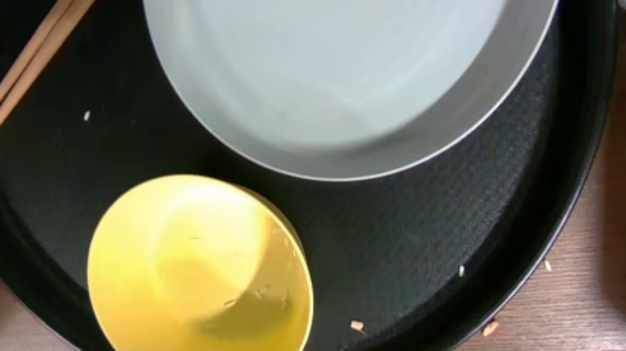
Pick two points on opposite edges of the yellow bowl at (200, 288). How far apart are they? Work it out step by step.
True size ≈ 11.9 cm
Edges: (89, 288), (310, 288)
Apparent size = 310 − 89 = 221 px
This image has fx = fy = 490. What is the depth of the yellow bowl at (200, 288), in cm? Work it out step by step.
Depth = focal length × true size / apparent size = 490 × 11.9 / 221 = 26.4 cm
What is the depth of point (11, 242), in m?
0.32
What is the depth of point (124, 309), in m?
0.28
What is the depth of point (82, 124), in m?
0.29
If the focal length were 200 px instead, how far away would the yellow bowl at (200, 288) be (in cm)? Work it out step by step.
Depth = focal length × true size / apparent size = 200 × 11.9 / 221 = 10.8 cm
